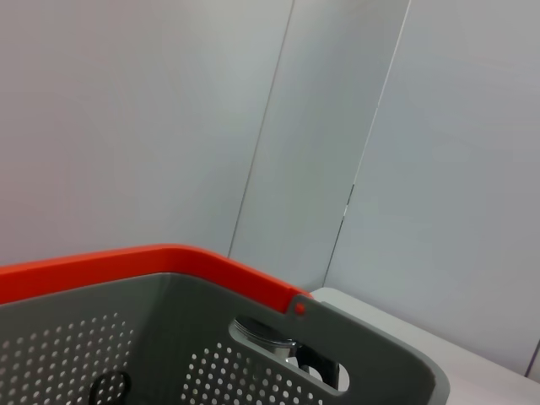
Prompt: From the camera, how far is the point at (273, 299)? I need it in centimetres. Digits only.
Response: 43.2

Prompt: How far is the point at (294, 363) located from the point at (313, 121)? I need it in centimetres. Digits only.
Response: 37.2

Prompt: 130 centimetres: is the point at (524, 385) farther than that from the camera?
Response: nope

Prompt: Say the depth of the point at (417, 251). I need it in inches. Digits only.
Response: 37.3

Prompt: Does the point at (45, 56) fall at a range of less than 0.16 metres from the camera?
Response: nope

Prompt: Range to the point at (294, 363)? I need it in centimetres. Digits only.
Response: 52.0

